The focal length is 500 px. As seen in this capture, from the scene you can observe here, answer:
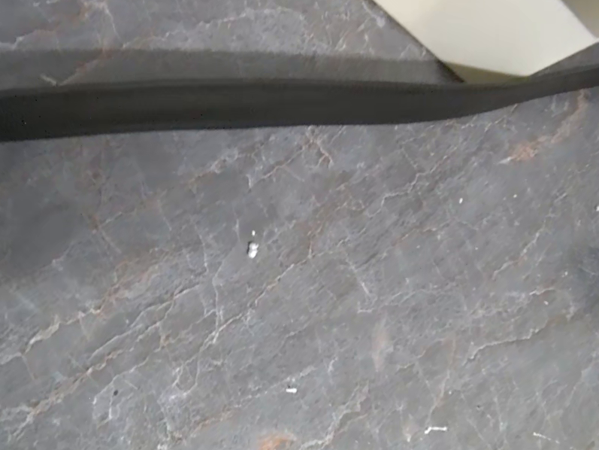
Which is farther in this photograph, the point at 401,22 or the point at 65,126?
the point at 401,22

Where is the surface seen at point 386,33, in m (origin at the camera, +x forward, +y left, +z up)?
(0.300, -0.047, 0.100)

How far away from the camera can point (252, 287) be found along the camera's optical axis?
233mm

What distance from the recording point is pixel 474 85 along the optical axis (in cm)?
30.9

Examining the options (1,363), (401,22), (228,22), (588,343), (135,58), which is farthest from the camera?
(588,343)

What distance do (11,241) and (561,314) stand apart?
1.050ft

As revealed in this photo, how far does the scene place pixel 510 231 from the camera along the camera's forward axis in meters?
0.327

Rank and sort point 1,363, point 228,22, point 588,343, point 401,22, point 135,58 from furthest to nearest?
1. point 588,343
2. point 401,22
3. point 228,22
4. point 135,58
5. point 1,363

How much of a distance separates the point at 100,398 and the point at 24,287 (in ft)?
0.167

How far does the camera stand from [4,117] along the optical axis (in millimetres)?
186

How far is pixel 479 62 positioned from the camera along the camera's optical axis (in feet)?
1.020

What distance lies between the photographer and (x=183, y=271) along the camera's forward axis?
0.218 m

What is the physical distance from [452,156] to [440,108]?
0.090 feet

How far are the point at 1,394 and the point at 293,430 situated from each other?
126mm

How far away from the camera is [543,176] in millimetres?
349

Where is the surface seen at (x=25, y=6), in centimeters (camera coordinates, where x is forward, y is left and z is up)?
(20.3, 11.3, 8.4)

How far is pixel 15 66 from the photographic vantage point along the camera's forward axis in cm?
19.7

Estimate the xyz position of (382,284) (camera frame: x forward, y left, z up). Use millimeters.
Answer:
(271, -43, -31)

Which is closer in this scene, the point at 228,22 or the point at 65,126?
the point at 65,126

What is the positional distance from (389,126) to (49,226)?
185 millimetres

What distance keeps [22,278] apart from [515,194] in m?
0.285

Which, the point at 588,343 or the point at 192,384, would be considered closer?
the point at 192,384

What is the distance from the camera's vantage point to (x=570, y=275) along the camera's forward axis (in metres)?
0.349
